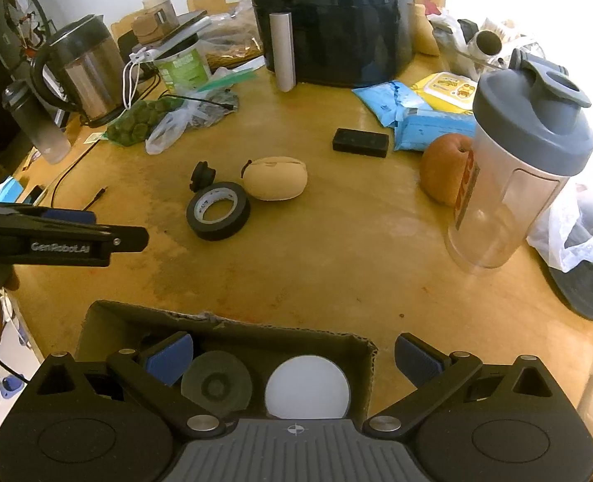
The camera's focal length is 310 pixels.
Does the grey disc at x=217, y=384 sit beyond the 16 centimetres mark from the camera? Return a boolean.
=> true
Does the cardboard box at x=233, y=333 sit beyond the 10 centimetres mark from the camera? Return a boolean.
=> true
Does the white disc at x=308, y=389 sit beyond the 30 centimetres mark from the camera? Return a boolean.
=> false
Does point x=331, y=240 sit beyond the 10 centimetres mark from the camera? Return a boolean.
=> true
Does the shaker bottle at x=523, y=159 sit beyond the 30 centimetres mark from the camera? Return a boolean.
=> false
Does point x=255, y=208 sit beyond the 20 centimetres mark from the camera? Return a boolean.
=> true
How far off is the shaker bottle at x=523, y=159 from the grey disc at x=217, y=384? Use a full sentence.
=> The real-world distance between the grey disc at x=217, y=384 and the shaker bottle at x=523, y=159 is approximately 25.6 centimetres.
Depth estimate for point x=93, y=209, please. Use a full sentence.
=> In this image, the depth of point x=93, y=209 is roughly 41.1 centimetres.
